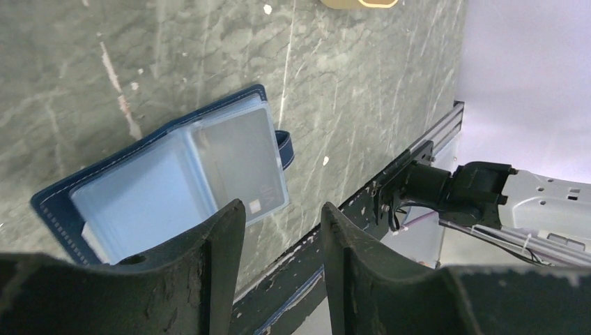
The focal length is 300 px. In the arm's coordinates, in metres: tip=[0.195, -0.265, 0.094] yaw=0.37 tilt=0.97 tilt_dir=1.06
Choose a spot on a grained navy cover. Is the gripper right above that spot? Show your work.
Grained navy cover: pixel (52, 204)
Where the gripper would land: (197, 169)
Offset right in the image ~ -0.078 m
Offset up in the image ~ -0.001 m
Image right, in the arm's axes = (cos(yaw), sin(yaw)) = (cos(0.37), sin(0.37)) = (0.932, 0.362)
Image up, in the arm's axes = (-sin(yaw), cos(yaw)) = (-0.362, 0.932)
Move = offset right * image right + offset up * image up = -0.078 * (0.932, 0.362) + (-0.001) * (-0.362, 0.932) = (-0.072, -0.029) m
New position = tip + move = (0.195, -0.265) + (-0.072, -0.029) = (0.123, -0.294) m
Distance to move = sqrt((-0.072)**2 + (-0.029)**2) = 0.078 m
Lined up (within 0.02 m)? 0.078 >= 0.02, so no
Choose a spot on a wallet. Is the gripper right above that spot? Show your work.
Wallet: pixel (214, 158)
Where the gripper would land: (197, 169)
Offset right in the image ~ 0.012 m
Offset up in the image ~ 0.005 m
Image right, in the arm's axes = (cos(yaw), sin(yaw)) = (cos(0.37), sin(0.37)) = (0.932, 0.362)
Image up, in the arm's axes = (-sin(yaw), cos(yaw)) = (-0.362, 0.932)
Move = offset right * image right + offset up * image up = 0.012 * (0.932, 0.362) + 0.005 * (-0.362, 0.932) = (0.009, 0.009) m
New position = tip + move = (0.195, -0.265) + (0.009, 0.009) = (0.204, -0.256) m
Distance to move = sqrt(0.009**2 + 0.009**2) = 0.013 m
Lined up (within 0.02 m)? 0.013 < 0.02, so yes
